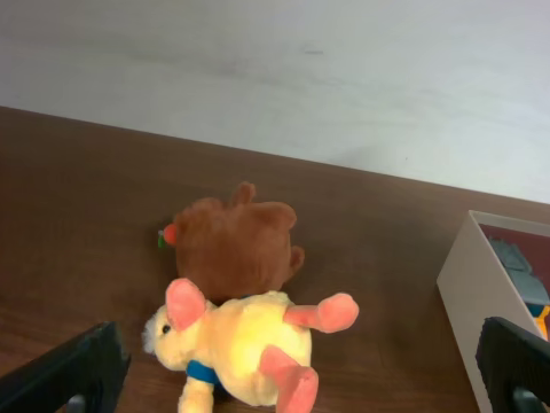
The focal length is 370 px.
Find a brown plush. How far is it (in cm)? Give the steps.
Position in the image: (237, 257)
Endpoints: (178, 267), (295, 223)
Size in the image = √((295 − 178)² + (267 − 223)²) = 125 px
Real size ≈ 10.2 cm
Distance = focal length × real size ÷ size in the image = 370 × 10.2 ÷ 125 = 30.2 cm
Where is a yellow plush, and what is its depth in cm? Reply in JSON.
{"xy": [240, 343], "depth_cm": 21.9}
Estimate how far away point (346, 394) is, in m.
0.271
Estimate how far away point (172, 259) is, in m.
0.365
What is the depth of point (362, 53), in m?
0.541
